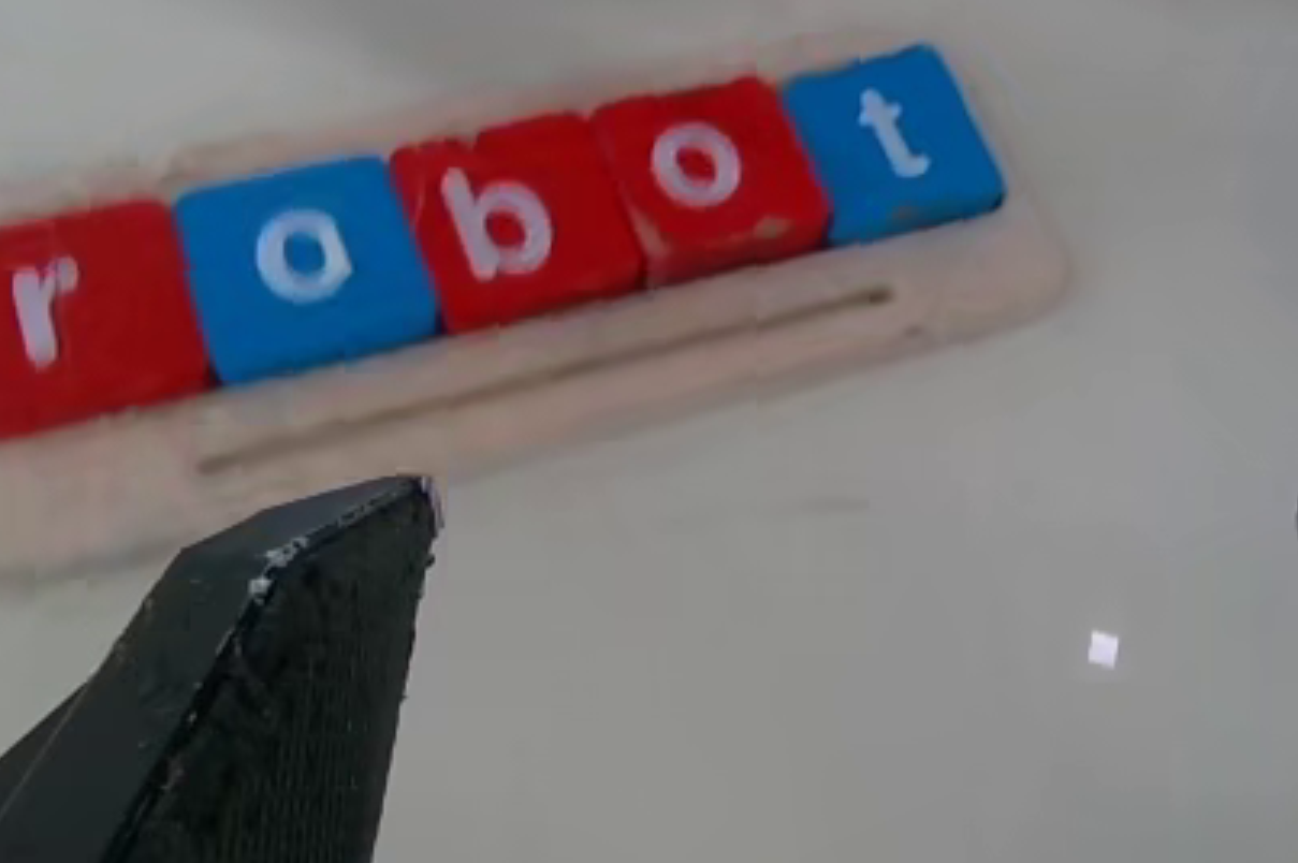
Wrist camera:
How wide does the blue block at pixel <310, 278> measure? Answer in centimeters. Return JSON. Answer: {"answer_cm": 2.9}
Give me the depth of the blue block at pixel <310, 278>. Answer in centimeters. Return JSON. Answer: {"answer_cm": 17.2}
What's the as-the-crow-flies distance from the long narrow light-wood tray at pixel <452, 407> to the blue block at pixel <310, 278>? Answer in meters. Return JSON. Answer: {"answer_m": 0.026}
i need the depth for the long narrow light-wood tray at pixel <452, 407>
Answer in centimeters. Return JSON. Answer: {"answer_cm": 17.4}
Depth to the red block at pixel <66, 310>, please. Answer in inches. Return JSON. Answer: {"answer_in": 6.5}
